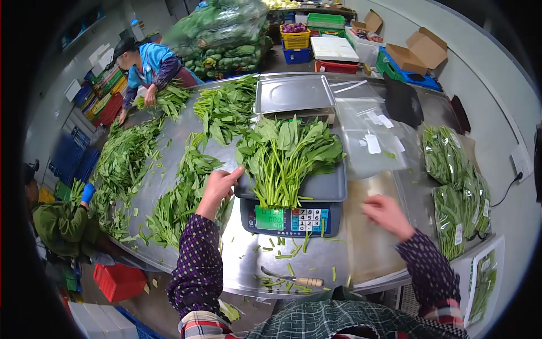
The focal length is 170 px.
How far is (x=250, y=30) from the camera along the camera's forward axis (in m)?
1.653

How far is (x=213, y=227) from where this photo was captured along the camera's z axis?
0.346 metres

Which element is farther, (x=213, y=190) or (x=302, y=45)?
(x=302, y=45)

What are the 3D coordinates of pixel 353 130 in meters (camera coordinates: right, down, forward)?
(0.310, -0.155, 0.743)

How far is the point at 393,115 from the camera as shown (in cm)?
78.9

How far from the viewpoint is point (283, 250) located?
1.735 ft

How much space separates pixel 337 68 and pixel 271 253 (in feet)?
5.824

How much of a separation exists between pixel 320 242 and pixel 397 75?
1391 millimetres

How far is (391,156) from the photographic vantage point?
2.205 feet

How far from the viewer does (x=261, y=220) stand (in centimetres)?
53.6

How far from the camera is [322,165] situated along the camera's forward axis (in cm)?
51.9

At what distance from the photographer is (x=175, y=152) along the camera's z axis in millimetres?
790

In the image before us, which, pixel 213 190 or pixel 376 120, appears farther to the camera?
pixel 376 120

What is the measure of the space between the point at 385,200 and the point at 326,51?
68.20 inches

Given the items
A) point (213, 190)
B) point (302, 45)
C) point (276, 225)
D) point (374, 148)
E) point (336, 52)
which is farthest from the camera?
point (302, 45)

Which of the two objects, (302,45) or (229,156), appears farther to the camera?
(302,45)

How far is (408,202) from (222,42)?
7.795ft

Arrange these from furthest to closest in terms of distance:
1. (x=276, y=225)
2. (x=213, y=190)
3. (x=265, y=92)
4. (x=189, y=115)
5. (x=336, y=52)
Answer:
(x=336, y=52) → (x=189, y=115) → (x=265, y=92) → (x=276, y=225) → (x=213, y=190)

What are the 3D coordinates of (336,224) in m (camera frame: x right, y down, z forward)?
(0.164, 0.194, 0.518)

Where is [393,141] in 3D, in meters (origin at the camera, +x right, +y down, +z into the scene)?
(0.515, -0.107, 0.711)

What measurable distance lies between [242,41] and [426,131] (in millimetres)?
2221

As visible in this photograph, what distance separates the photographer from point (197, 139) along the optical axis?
778 millimetres

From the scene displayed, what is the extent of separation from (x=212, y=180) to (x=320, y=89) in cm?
62.4
